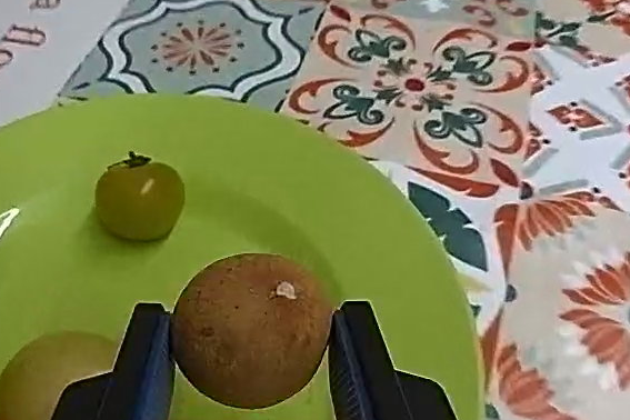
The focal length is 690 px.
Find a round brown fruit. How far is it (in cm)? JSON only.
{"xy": [250, 328], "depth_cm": 10.3}
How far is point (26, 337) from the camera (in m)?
0.21
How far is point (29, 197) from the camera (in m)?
0.24
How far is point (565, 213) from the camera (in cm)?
23.0
